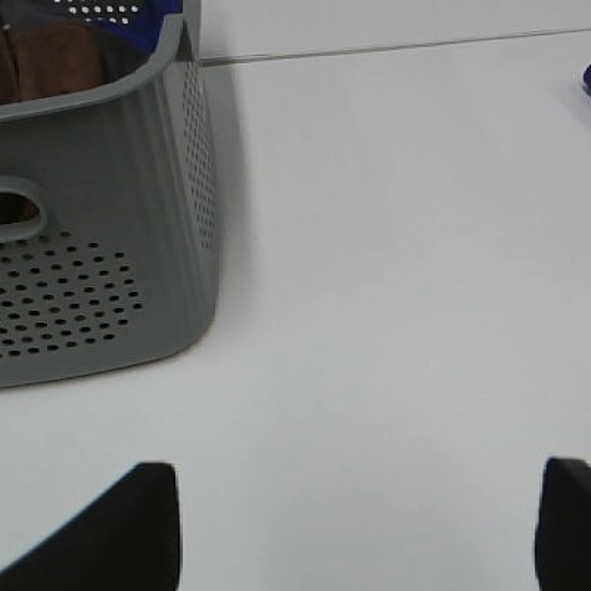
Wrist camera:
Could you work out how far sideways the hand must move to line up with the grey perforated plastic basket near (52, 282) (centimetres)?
15.6 left
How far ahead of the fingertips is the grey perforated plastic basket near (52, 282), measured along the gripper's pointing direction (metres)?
0.266
